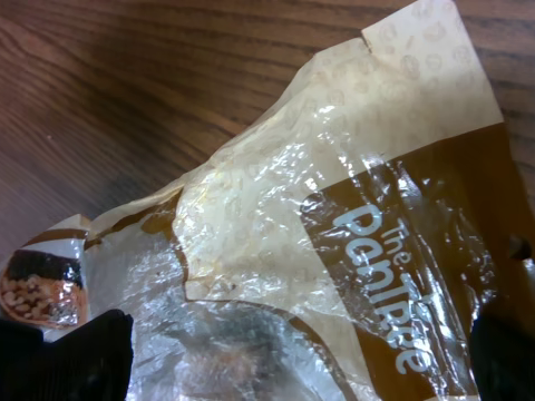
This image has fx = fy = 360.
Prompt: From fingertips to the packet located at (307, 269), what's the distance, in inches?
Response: Approximately 1.1 in.

